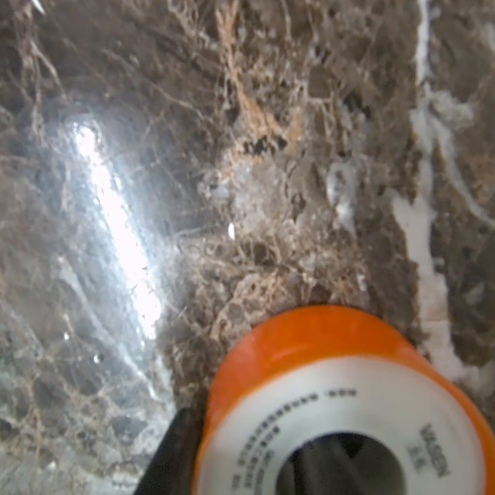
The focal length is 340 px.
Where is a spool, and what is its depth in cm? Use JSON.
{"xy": [323, 372], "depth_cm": 7.5}
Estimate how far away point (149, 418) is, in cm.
10.3
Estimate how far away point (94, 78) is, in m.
0.089
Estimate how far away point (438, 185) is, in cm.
9.4
